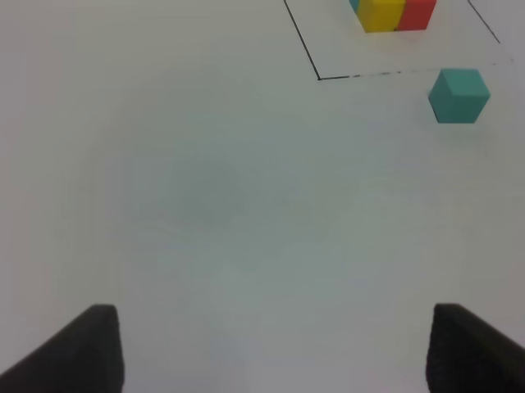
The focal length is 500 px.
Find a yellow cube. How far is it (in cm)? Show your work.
Position in the image: (380, 15)
Edges: (358, 16), (400, 16)
Span in pixels = 400 - 358 = 42 px
Actual span: about 4.9 cm
Depth = focal length * actual span / span in pixels = 500 * 4.9 / 42 = 58.3 cm
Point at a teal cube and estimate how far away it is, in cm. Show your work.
Position in the image: (460, 94)
Edges: (429, 96), (490, 96)
Span in pixels = 490 - 429 = 61 px
Actual span: about 5.7 cm
Depth = focal length * actual span / span in pixels = 500 * 5.7 / 61 = 46.7 cm
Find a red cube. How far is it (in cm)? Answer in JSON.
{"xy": [418, 11], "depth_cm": 56.8}
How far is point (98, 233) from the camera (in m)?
0.394
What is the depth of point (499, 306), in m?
0.381
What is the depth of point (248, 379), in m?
0.334
